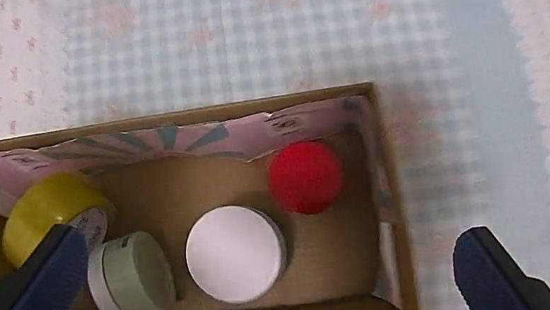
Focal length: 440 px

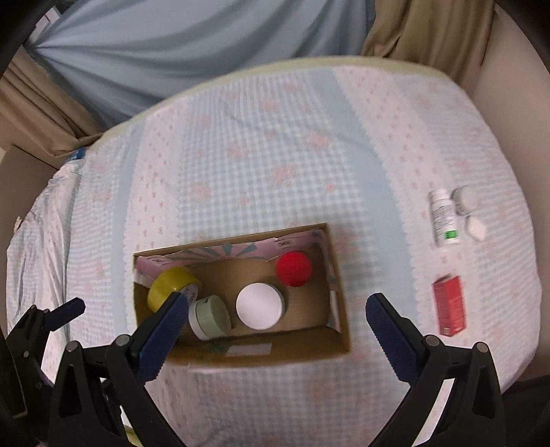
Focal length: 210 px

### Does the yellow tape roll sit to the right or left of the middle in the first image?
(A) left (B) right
(A)

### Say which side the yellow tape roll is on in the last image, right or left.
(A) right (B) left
(B)

